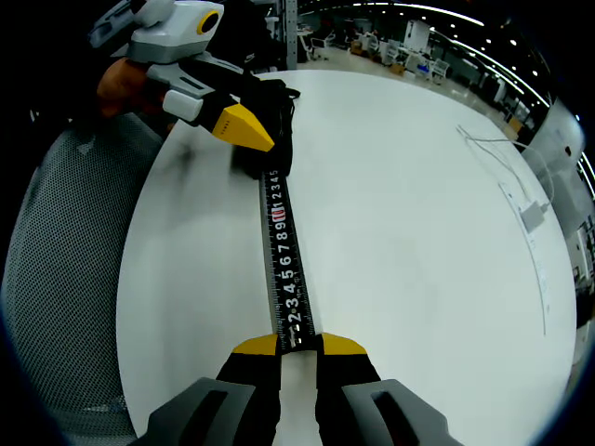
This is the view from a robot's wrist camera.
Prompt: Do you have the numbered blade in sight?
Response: Yes.

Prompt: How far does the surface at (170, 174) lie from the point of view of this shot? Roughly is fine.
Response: ~20 cm.

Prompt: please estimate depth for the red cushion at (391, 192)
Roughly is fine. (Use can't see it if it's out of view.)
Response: can't see it

